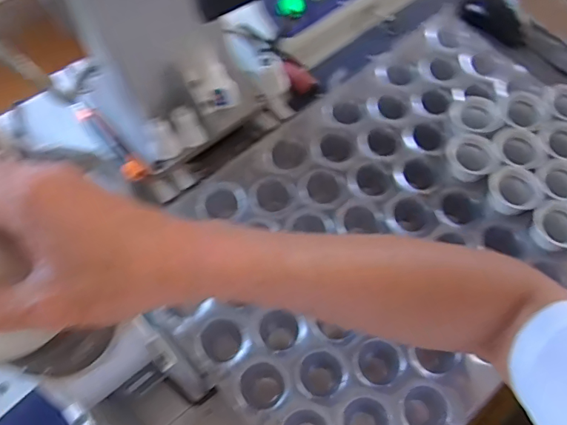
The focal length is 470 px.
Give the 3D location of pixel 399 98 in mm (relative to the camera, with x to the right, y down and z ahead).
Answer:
(148, -141, 605)

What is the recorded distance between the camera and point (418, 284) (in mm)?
283

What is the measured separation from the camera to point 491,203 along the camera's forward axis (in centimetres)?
51.3

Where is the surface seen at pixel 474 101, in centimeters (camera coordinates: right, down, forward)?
(22.8, -13.0, 56.4)

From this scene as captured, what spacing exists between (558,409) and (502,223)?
0.284 metres

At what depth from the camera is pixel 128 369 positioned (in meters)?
0.353

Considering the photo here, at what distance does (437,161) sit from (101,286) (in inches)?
16.57

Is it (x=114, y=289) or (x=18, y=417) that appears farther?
(x=18, y=417)

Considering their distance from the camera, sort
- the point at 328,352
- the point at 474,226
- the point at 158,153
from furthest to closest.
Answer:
1. the point at 158,153
2. the point at 474,226
3. the point at 328,352

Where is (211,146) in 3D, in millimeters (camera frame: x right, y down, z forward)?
(-85, -77, 585)

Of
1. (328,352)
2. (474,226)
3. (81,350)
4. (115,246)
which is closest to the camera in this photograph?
(115,246)

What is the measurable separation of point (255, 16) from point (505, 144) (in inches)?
14.51

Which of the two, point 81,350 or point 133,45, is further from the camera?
point 133,45

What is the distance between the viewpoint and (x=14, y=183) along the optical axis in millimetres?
222

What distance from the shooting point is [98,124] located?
1.862 feet

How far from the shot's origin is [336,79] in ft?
2.259

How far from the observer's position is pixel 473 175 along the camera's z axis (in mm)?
523

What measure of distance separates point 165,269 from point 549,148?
0.478 m

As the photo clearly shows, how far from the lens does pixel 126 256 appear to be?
227 millimetres

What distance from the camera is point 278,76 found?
644 mm

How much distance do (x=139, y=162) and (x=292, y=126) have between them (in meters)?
0.213

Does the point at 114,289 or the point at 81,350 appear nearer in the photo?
the point at 114,289

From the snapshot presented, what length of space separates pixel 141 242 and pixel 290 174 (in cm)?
32.8
